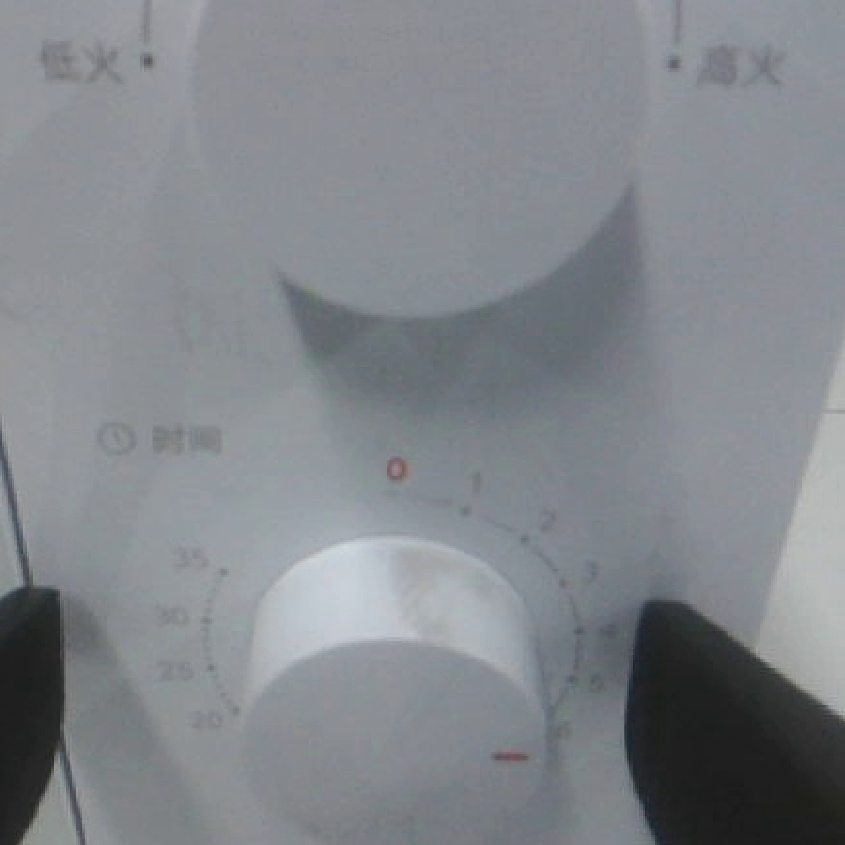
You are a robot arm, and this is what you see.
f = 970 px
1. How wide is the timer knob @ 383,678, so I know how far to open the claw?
Close to 34mm.
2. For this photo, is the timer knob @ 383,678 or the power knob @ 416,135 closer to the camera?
The power knob sits closer.
